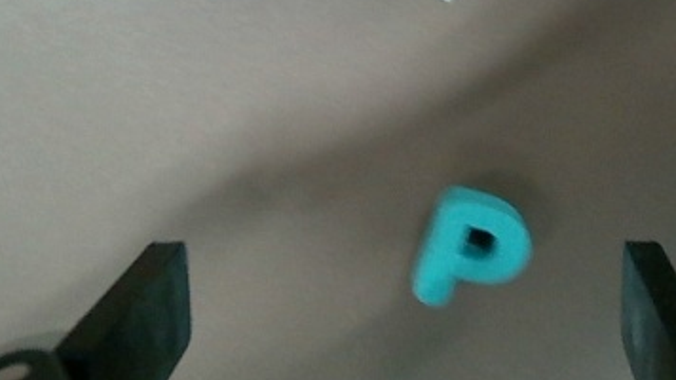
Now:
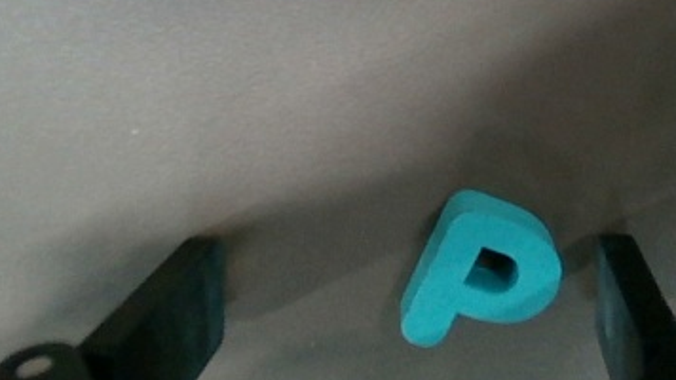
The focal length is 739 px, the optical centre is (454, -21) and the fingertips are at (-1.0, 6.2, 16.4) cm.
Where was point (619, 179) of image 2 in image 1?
[572, 172]
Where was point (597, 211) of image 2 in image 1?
[554, 197]
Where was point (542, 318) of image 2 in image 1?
[522, 280]
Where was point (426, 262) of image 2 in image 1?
[427, 239]
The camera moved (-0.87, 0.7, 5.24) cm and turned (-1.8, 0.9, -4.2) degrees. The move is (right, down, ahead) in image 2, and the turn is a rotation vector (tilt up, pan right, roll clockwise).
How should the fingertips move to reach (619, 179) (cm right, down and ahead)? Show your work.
Match in image 1: (572, 172)
Lens distortion: small
Corrected for the turn = (572, 172) rotated by (1.8, -0.9, 4.2) degrees = (546, 155)
Disparity in x = 546 - 619 = -73 px
Pixels from centre = 546 - 454 = 92 px
Depth = (focal length * move right - pixels from centre * move ahead) / disparity = (739 * (-0.87) - 92 * 5.24) / (-73) = (-642.93 - 482.08) / (-73) = -1125.01 / (-73) = 15.4 cm
Right of the camera = (x - centre x) * depth / focal length = (619 - 454) * 15.4 / 739 = 3.4 cm
Down from the camera = (y - centre y) * depth / focal length = (179 - (-21)) * 15.4 / 739 = 4.2 cm
From the fingertips = (right, down, depth) - fingertips = (3.4, 4.2, 15.4) - (-1.0, 6.2, 16.4) = (4.4, -2.0, -1.0) cm
Would the fingertips close on that exact spot? no
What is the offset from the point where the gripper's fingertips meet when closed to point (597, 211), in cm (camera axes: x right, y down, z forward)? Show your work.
Match in image 1: (554, 197)
Lens distortion: small
Corrected for the turn = (554, 197) rotated by (1.8, -0.9, 4.2) degrees = (526, 178)
Disparity in x = 526 - 597 = -71 px
Pixels from centre = 526 - 454 = 72 px
Depth = (focal length * move right - pixels from centre * move ahead) / disparity = (739 * (-0.87) - 72 * 5.24) / (-71) = (-642.93 - 377.28) / (-71) = -1020.21 / (-71) = 14.4 cm
Right of the camera = (x - centre x) * depth / focal length = (597 - 454) * 14.4 / 739 = 2.8 cm
Down from the camera = (y - centre y) * depth / focal length = (211 - (-21)) * 14.4 / 739 = 4.5 cm
From the fingertips = (right, down, depth) - fingertips = (2.8, 4.5, 14.4) - (-1.0, 6.2, 16.4) = (3.8, -1.7, -2.0) cm
Would the fingertips close on that exact spot? maybe
